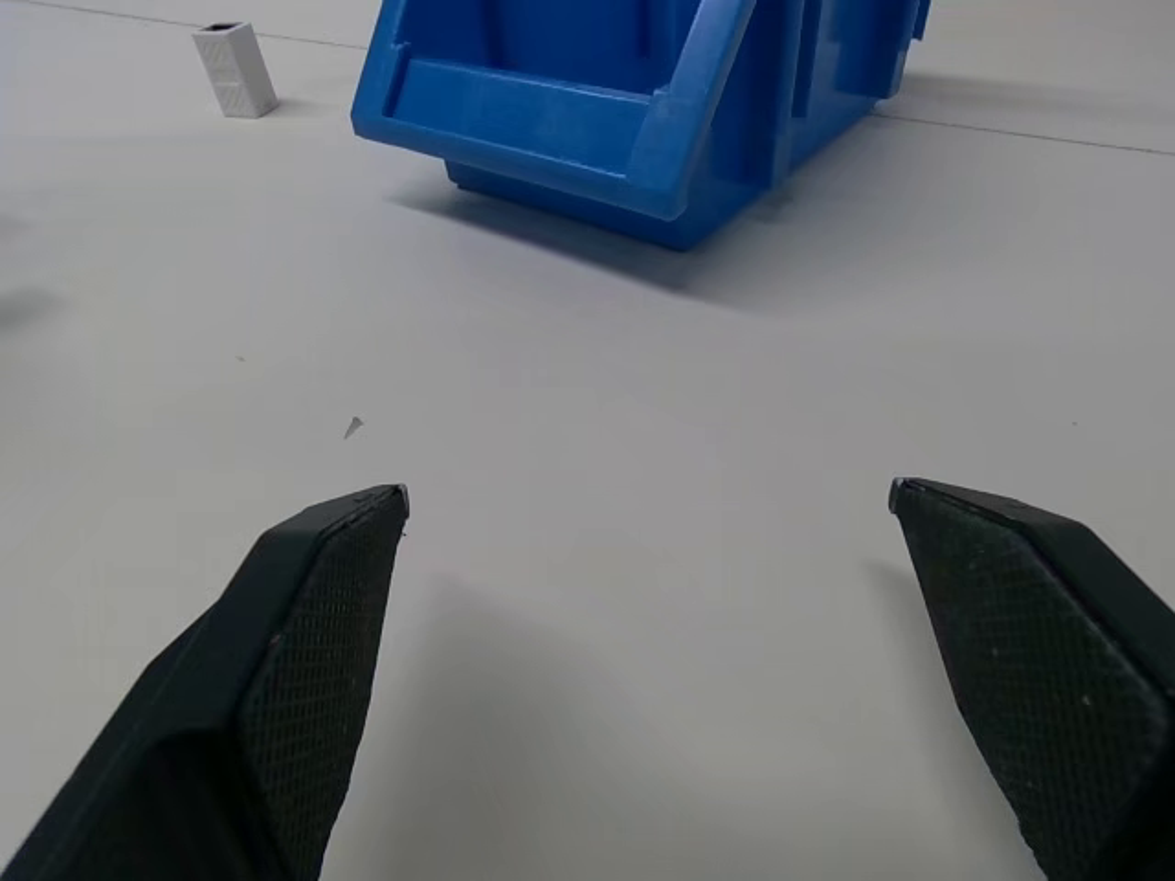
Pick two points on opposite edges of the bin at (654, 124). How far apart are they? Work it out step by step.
True size ~ 16.8 cm
Endpoints: (355, 124), (849, 124)
Apparent size = 849 - 355 = 494 px
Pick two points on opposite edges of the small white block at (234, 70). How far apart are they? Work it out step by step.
True size ~ 2.4 cm
Endpoints: (212, 80), (263, 60)
Apparent size = sqrt((263 - 212)**2 + (80 - 60)**2) = 55 px
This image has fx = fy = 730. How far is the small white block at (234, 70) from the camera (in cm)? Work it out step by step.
Depth = focal length * true size / apparent size = 730 * 2.4 / 55 = 31.9 cm
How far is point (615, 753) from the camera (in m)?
0.104
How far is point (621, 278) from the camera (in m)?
0.203
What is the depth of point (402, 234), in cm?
23.3
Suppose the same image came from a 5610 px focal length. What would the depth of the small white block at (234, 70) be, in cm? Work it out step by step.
Depth = focal length * true size / apparent size = 5610 * 2.4 / 55 = 244.8 cm
